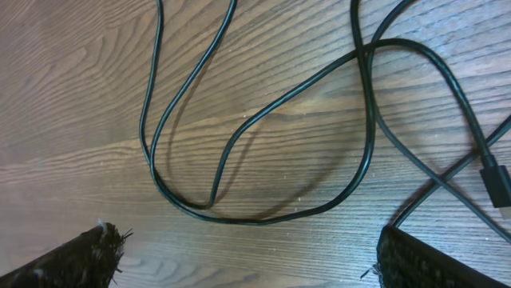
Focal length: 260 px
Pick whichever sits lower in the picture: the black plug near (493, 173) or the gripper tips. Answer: In the picture, the gripper tips appear lower than the black plug near (493, 173).
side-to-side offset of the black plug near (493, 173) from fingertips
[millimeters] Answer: Probably 146 millimeters right.
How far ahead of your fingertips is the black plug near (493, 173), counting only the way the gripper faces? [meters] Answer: Still 0.064 meters.
